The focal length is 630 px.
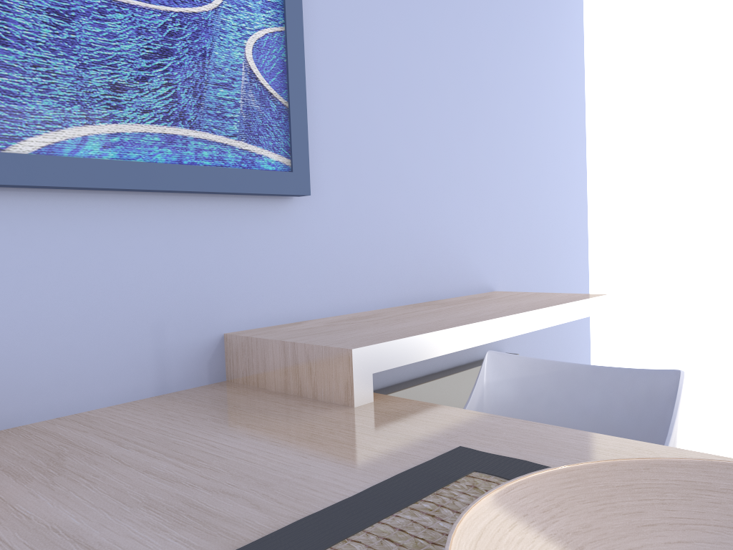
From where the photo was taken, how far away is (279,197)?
1.75 meters

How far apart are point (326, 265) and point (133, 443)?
2.88 ft

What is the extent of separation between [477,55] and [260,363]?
1.57 metres

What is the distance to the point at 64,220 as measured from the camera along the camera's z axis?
1335mm

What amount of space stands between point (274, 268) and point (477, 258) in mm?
1003

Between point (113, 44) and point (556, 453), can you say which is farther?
point (113, 44)

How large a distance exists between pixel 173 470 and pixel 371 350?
1.65 ft

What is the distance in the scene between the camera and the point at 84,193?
4.48 ft

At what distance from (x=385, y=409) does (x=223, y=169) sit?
2.30 ft

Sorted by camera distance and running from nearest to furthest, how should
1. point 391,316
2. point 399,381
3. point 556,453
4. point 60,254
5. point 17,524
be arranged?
point 17,524 < point 556,453 < point 60,254 < point 391,316 < point 399,381

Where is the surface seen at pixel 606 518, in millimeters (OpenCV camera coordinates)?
(246, 249, 651)

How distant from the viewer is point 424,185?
2.23 metres

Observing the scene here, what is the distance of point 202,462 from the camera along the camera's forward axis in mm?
1015

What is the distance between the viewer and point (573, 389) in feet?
4.63

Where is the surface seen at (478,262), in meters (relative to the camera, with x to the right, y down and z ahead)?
(0.44, -0.05, 2.48)

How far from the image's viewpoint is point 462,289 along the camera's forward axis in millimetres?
2396

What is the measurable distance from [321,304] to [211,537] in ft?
3.76

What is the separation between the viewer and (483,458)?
0.97m

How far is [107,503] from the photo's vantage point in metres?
0.86

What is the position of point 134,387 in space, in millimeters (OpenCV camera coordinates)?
(-531, 258, 1451)

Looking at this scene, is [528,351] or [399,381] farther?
[528,351]

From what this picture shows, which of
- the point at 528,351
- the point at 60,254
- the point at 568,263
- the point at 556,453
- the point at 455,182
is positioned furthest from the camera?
the point at 568,263

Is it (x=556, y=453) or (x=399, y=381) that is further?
(x=399, y=381)
